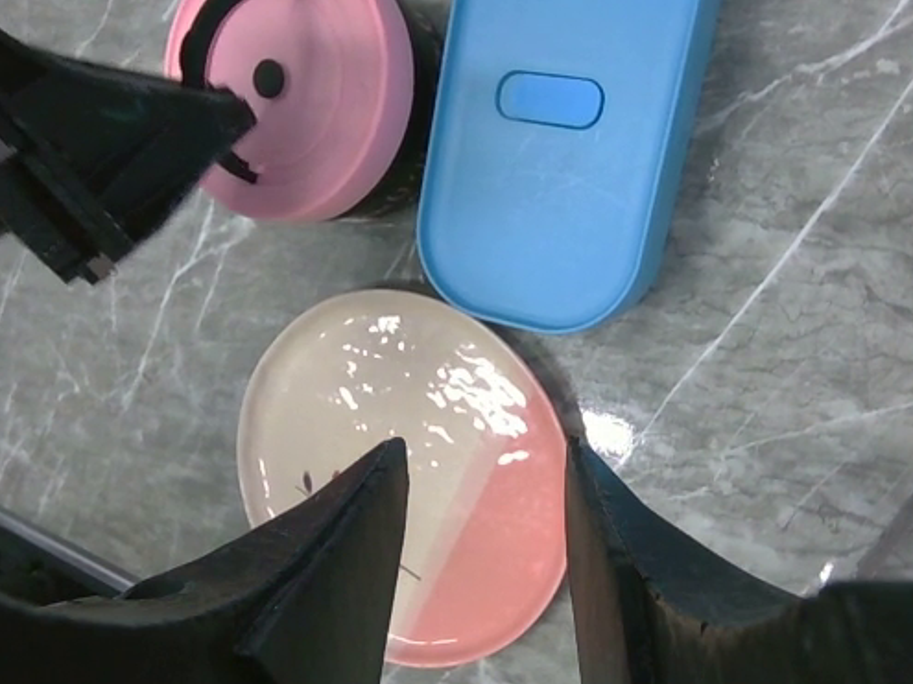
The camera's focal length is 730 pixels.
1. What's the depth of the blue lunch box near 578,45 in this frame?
around 28.6 cm
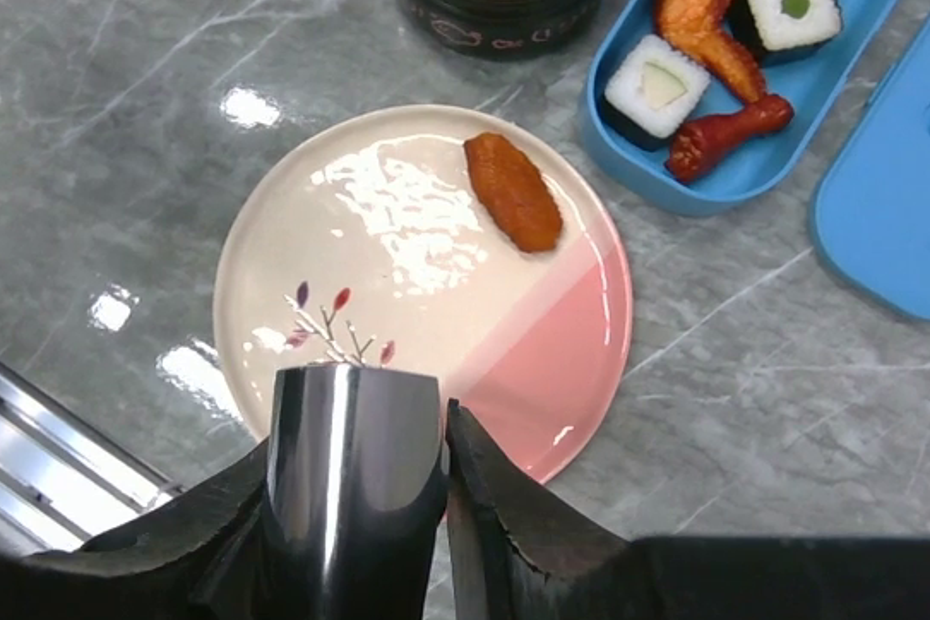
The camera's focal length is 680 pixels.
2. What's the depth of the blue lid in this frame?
around 33.0 cm
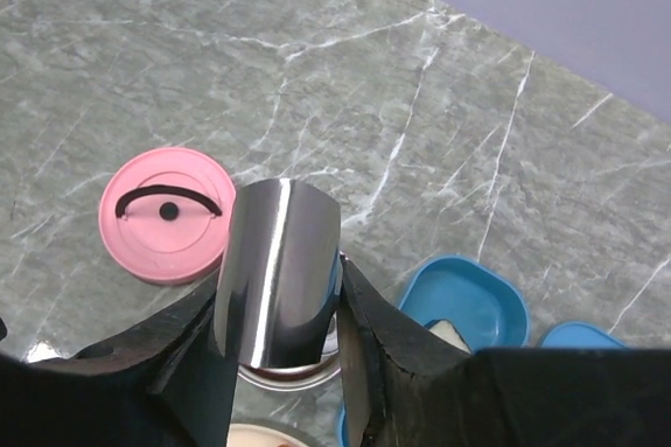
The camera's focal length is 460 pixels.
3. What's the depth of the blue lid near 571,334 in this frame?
around 39.9 cm
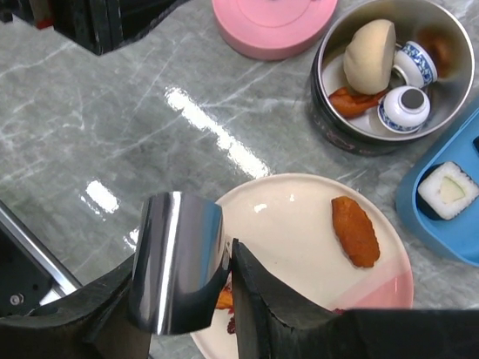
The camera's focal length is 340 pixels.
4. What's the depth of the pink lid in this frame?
around 32.7 cm
